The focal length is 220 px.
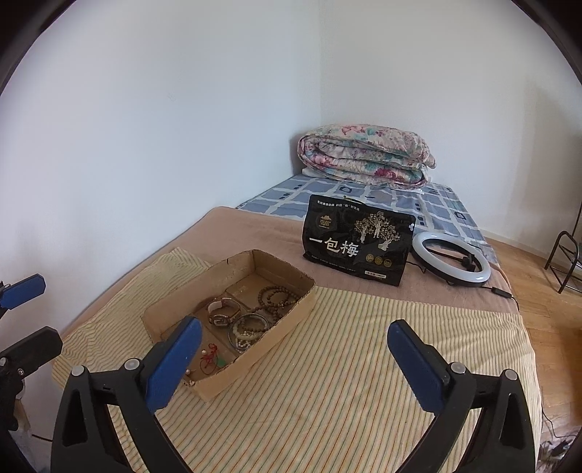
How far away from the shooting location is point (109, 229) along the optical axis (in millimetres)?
412

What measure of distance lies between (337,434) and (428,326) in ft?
0.819

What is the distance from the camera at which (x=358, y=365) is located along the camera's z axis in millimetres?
291

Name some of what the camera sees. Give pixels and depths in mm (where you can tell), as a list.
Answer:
- ring light (451,262)
- black snack bag (358,247): 457 mm
- red-string pendant (211,358)
- watch (222,309)
- open cardboard box (291,309)

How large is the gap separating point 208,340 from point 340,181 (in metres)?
1.052

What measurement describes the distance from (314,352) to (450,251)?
50.6 centimetres

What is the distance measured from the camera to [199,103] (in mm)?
545

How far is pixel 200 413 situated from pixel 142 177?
549 millimetres

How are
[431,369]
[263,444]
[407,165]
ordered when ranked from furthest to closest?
1. [407,165]
2. [263,444]
3. [431,369]

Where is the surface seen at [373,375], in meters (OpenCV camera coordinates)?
(0.116, 0.177, 0.274)

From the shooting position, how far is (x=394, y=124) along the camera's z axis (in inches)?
49.19

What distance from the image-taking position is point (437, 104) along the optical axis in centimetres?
103.1

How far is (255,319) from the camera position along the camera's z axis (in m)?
0.365

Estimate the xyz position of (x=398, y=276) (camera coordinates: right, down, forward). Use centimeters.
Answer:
(21.9, 4.9, 42.3)

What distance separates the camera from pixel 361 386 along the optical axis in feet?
0.864

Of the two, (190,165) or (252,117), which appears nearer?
(190,165)

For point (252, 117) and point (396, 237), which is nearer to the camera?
point (396, 237)

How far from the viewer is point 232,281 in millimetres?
437
